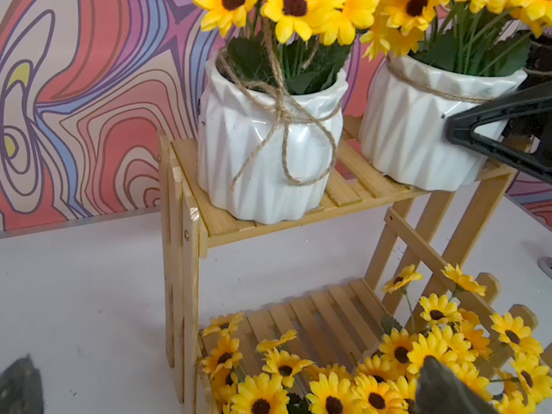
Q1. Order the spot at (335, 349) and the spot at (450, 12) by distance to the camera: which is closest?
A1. The nearer one is the spot at (450, 12).

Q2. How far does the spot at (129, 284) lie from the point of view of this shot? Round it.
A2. It's about 21 inches away.

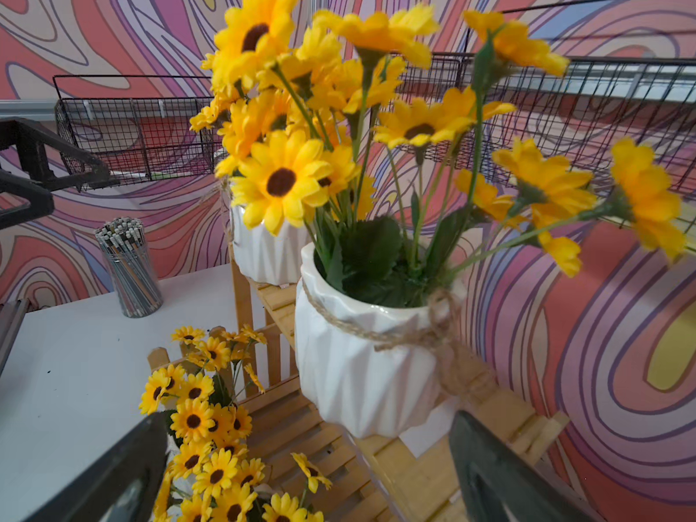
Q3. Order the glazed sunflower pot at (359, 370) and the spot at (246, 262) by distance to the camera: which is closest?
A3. The nearer one is the glazed sunflower pot at (359, 370).

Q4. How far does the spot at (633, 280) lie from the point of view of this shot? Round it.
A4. It's about 15 inches away.

